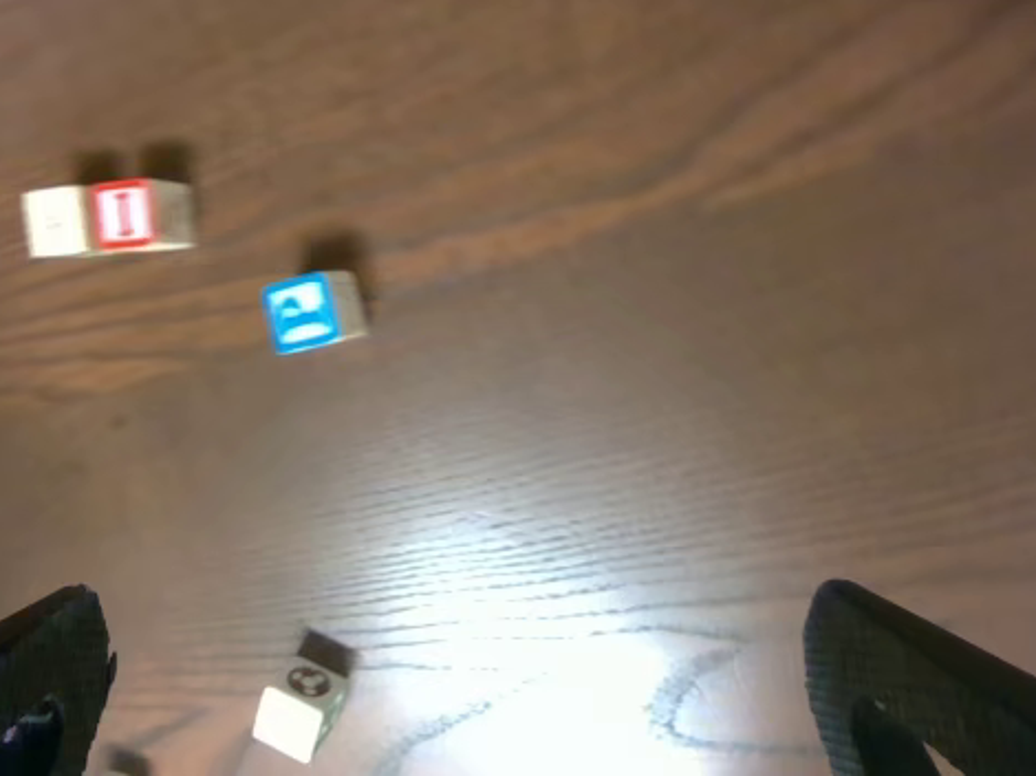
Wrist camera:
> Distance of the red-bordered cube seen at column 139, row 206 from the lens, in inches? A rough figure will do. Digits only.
12
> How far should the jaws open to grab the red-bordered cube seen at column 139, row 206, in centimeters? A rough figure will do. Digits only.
4
